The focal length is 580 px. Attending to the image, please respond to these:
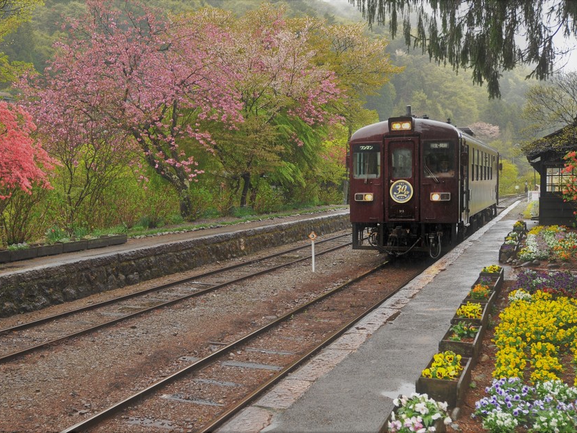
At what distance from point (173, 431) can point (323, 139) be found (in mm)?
20754

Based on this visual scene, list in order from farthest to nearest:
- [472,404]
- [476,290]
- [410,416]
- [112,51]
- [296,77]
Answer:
[296,77] > [112,51] > [476,290] > [472,404] > [410,416]

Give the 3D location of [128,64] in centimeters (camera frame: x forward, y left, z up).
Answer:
(1632, 455, 433)

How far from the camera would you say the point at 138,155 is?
15.9 meters

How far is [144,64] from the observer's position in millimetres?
16628

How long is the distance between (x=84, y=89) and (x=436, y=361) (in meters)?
12.3

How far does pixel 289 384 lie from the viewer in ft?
15.9

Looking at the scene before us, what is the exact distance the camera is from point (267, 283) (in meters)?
10.8

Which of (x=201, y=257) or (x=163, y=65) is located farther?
(x=163, y=65)

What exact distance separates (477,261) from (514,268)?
0.88 metres

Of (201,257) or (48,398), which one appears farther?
(201,257)

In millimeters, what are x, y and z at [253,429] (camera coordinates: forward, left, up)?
(3777, 231, -1388)

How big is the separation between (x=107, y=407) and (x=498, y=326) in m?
3.76

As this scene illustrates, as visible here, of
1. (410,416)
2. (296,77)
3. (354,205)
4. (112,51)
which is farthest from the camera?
(296,77)

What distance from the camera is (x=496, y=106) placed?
76698mm

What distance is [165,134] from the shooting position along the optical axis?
60.3 feet

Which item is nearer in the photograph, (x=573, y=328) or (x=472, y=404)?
(x=472, y=404)

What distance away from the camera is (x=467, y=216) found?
530 inches

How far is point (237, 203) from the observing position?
20.9 metres

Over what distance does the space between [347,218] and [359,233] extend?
10064 millimetres

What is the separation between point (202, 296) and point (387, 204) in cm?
459

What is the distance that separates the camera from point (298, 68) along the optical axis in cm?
2007

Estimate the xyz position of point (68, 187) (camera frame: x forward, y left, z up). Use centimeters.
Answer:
(1285, 493, 65)
